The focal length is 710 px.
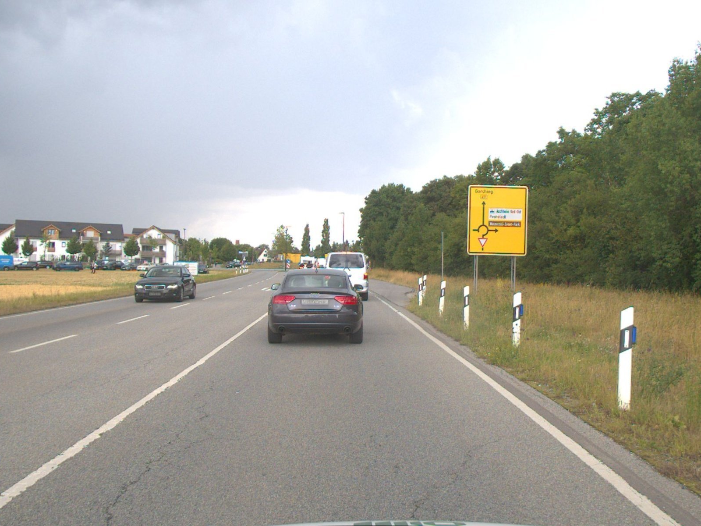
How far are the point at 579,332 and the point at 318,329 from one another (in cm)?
664

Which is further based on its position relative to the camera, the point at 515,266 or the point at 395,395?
the point at 515,266

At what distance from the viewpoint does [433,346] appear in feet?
43.7

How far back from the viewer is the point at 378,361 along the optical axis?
11073 millimetres

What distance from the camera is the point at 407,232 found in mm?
76420

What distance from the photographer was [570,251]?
39006 millimetres

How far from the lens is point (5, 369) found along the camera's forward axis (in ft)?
34.0

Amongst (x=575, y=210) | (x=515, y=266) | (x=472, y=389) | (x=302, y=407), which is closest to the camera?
(x=302, y=407)

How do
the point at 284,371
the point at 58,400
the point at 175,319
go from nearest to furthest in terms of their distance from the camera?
the point at 58,400
the point at 284,371
the point at 175,319

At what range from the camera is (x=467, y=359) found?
11.4 m

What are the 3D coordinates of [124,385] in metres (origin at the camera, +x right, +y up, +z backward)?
(-2.81, -1.45, -8.88)

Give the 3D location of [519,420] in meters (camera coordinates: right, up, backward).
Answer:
(1.64, -1.45, -6.81)

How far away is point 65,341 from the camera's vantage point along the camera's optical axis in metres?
14.1

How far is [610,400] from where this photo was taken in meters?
7.52

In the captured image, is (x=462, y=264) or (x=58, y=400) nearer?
(x=58, y=400)

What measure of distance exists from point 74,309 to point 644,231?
66.7 ft

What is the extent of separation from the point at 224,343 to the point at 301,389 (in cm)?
522

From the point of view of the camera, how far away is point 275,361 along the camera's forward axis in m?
11.1

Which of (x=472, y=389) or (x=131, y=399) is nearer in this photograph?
(x=131, y=399)

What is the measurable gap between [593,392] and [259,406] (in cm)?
383

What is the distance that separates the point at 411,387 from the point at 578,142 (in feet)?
184

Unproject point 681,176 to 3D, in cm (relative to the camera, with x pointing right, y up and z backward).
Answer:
(1105, 274, -2323)

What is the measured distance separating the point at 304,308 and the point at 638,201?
1684 centimetres
